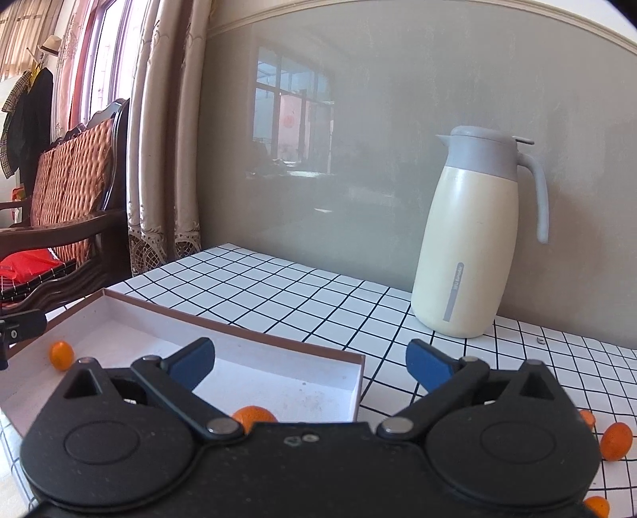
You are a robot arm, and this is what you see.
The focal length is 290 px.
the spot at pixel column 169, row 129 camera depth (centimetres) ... 57.2
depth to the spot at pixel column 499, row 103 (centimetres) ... 34.6
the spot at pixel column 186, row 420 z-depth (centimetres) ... 5.7
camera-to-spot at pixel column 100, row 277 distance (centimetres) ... 68.9
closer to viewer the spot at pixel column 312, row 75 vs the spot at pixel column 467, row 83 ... spot at pixel column 467, row 83
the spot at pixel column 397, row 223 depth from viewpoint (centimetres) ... 49.4
